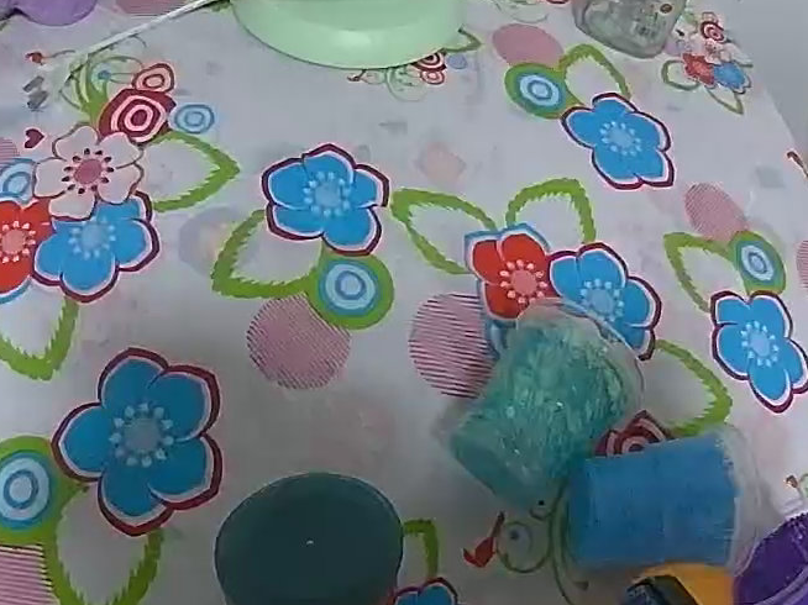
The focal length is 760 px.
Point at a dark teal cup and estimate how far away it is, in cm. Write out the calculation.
Pixel: (305, 557)
Opposite edges: (215, 565), (398, 565)
Span in pixels = 398 - 215 = 183 px
Actual span ≈ 6.1 cm
Depth = focal length · actual span / span in pixels = 760 · 6.1 / 183 = 25.3 cm
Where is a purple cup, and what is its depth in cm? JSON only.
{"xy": [807, 596], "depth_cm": 28.2}
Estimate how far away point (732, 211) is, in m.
0.463
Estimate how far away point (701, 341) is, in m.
0.413
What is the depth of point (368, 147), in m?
0.468
